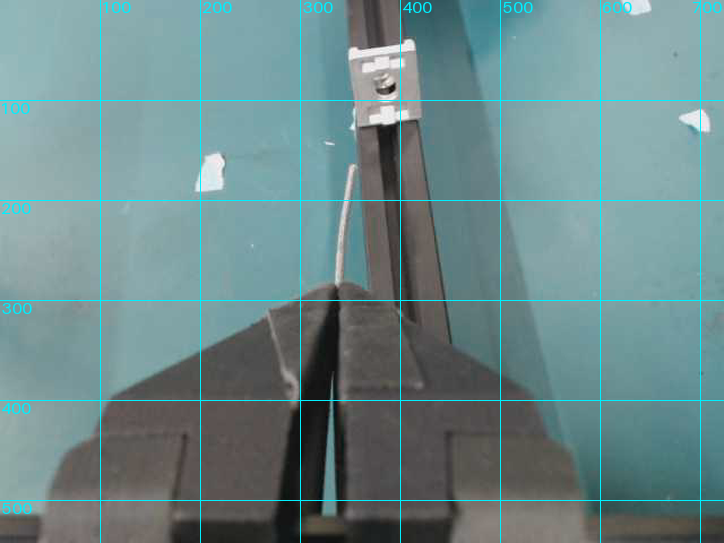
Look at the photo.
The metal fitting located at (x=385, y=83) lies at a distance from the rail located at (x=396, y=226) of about 4.3 centimetres.
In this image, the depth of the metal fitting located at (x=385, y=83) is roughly 21.5 centimetres.
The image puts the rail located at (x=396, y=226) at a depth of 21.2 centimetres.
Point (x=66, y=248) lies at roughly 26.6 centimetres from the camera.
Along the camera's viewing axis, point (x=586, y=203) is 24.9 centimetres out.
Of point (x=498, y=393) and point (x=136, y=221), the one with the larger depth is point (x=136, y=221).
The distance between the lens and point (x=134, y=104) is 30.6 centimetres.
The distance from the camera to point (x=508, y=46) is 29.9 centimetres.
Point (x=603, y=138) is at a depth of 26.5 centimetres.
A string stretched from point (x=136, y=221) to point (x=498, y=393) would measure 21.4 centimetres.
